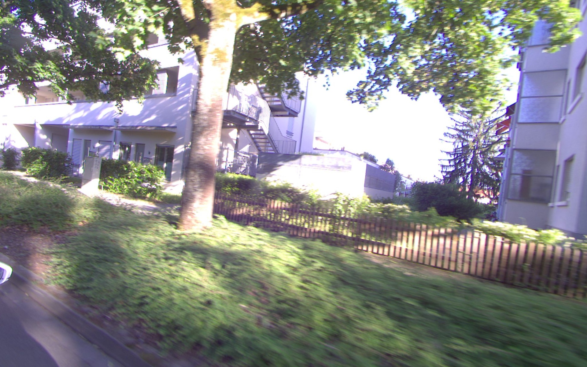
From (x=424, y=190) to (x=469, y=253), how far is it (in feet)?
65.6

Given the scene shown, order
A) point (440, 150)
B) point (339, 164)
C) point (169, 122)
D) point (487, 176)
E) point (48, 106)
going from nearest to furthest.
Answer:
point (339, 164)
point (169, 122)
point (48, 106)
point (487, 176)
point (440, 150)

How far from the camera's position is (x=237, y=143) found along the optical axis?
1718 cm

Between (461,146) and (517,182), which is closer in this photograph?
(517,182)

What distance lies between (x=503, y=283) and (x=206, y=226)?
543cm

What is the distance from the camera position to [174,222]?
4.64 metres

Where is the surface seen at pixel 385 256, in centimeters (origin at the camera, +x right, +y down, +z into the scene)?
(198, 138, 664)

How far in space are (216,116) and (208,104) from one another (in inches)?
7.3

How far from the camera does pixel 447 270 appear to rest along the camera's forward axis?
6.38 m

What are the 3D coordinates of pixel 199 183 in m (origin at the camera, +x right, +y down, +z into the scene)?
(-1.37, -0.12, 4.34)

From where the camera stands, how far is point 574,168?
876cm

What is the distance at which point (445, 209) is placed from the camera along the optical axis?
23.6 meters

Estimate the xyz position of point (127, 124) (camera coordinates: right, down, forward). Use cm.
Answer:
(-1054, -409, 1897)

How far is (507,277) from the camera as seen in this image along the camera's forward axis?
222 inches

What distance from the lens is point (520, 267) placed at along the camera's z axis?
17.9ft

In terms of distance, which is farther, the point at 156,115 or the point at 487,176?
the point at 487,176

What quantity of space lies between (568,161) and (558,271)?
7077mm

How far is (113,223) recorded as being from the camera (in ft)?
16.6

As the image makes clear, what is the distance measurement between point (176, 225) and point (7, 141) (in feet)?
122

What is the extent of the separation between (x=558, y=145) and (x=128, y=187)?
17387 millimetres

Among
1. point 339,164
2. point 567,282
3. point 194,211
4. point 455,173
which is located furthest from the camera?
point 455,173

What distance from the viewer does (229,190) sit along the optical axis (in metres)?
9.45

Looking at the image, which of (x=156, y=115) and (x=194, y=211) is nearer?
(x=194, y=211)
